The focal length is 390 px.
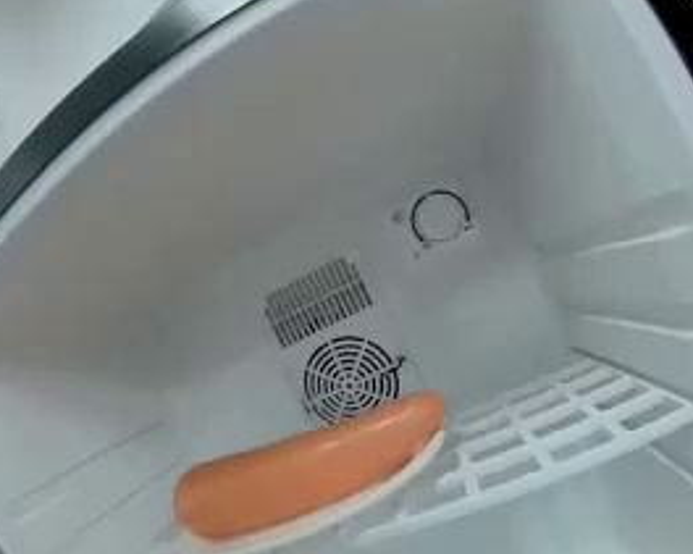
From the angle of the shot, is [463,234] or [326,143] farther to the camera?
[463,234]

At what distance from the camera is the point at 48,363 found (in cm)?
25.3

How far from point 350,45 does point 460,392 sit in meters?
0.257

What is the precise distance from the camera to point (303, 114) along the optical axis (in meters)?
0.184

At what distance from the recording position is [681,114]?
0.333 feet

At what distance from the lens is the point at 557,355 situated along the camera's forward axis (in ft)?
0.949

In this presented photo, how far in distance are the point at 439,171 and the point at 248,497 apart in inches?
10.71

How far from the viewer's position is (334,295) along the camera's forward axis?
33.4 centimetres

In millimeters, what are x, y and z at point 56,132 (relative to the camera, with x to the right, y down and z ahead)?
(-112, -62, 140)

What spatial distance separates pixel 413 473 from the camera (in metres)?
0.185

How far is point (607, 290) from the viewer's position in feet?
0.627

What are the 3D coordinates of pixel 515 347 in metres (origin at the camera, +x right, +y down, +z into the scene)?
(0.136, 0.053, 0.299)

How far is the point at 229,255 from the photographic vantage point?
33.3cm

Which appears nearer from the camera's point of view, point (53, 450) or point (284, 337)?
point (53, 450)

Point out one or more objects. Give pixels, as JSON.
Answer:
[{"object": "wire shelf", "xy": [570, 418]}]

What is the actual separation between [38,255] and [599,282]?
28.9 cm

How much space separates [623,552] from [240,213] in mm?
418

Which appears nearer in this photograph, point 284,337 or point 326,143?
point 326,143
